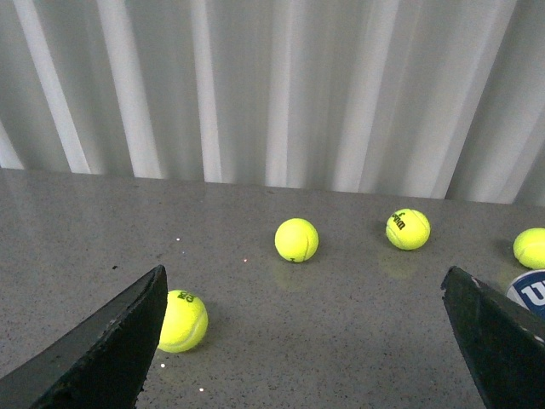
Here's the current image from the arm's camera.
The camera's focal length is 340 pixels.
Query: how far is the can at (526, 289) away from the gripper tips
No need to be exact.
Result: 38 centimetres.
